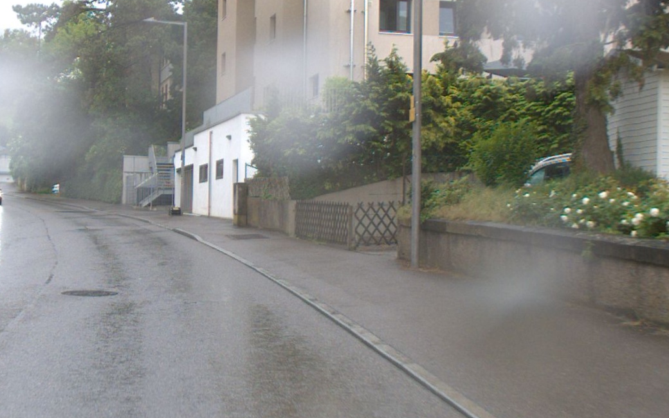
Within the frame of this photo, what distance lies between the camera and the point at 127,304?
517 inches

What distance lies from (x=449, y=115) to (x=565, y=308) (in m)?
15.5

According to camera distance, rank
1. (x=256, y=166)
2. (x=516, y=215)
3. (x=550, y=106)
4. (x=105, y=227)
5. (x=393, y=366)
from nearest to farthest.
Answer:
1. (x=393, y=366)
2. (x=516, y=215)
3. (x=550, y=106)
4. (x=105, y=227)
5. (x=256, y=166)

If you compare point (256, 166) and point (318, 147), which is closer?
point (318, 147)

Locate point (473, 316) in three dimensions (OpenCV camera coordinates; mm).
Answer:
(1513, 1126, 11679)

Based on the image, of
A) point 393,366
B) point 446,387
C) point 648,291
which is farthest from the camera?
point 648,291

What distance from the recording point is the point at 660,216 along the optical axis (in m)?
11.0

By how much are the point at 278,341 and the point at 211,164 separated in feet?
107

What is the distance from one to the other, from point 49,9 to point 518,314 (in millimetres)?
62802

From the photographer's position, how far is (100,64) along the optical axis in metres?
63.2

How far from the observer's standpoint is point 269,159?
30.4m

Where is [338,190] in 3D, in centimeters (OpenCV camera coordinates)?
(9, -48, 2778)

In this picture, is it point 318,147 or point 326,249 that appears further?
point 318,147

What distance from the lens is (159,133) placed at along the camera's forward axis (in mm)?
64242

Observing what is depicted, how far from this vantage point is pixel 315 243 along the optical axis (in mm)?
25003

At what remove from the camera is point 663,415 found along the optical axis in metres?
6.84

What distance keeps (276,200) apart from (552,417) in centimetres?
2254

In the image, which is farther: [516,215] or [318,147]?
[318,147]

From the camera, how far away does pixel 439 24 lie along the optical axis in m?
41.5

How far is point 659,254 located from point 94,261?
40.7ft

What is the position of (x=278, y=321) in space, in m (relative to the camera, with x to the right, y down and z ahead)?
(-0.63, 1.20, 11.69)

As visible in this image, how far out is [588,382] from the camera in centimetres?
796

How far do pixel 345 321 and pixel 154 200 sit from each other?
46823 millimetres
